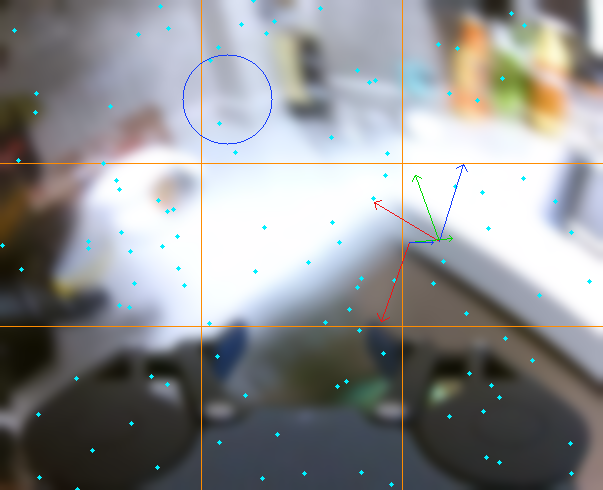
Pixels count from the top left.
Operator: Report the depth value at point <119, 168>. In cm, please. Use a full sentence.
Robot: Measured from the camera, point <119, 168> is 38.7 cm away.
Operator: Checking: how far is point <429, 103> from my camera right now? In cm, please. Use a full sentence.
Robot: Measured from the camera, point <429, 103> is 38.9 cm away.
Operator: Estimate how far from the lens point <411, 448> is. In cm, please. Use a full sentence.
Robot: The distance from the camera to point <411, 448> comes out to 4.2 cm.
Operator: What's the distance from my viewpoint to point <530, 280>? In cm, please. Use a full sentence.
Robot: The depth of point <530, 280> is 19.3 cm.
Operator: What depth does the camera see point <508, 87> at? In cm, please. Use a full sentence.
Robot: The distance from the camera to point <508, 87> comes out to 40.8 cm.
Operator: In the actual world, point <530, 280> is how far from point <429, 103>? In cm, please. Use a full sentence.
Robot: Point <530, 280> and point <429, 103> sit about 32.3 cm from each other.
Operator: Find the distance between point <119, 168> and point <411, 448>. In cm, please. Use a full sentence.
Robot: Going straight from point <119, 168> to point <411, 448> covers 49.3 cm.
